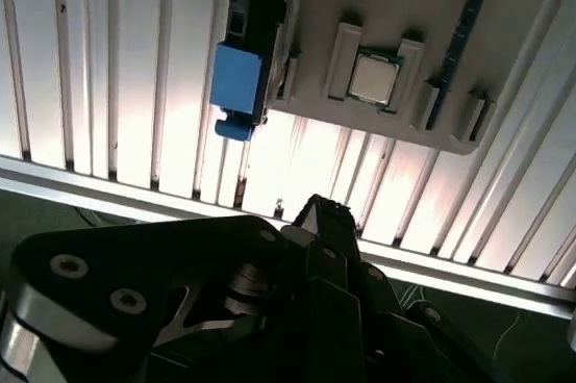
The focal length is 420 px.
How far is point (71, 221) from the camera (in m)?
1.392
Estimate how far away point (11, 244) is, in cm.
144.5
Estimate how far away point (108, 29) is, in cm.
32.2
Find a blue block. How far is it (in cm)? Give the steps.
Pixel: (236, 68)
Edge pixels: (230, 109), (240, 50)
Size in pixels = √((240 - 230)² + (109 - 50)²) = 60 px
True size ≈ 2.6 cm
Depth = focal length × true size / size in pixels = 420 × 2.6 / 60 = 18.2 cm
